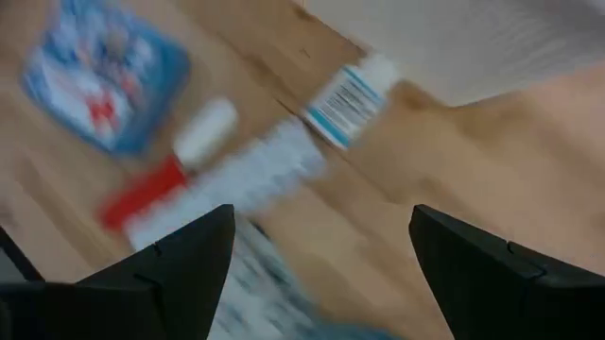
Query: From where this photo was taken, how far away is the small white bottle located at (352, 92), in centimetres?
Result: 30.1
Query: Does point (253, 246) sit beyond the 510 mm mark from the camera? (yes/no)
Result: no
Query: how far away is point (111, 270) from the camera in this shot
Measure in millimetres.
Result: 62
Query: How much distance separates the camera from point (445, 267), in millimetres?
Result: 86
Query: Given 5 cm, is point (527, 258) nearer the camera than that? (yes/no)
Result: no
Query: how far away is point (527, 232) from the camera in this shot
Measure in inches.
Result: 10.6
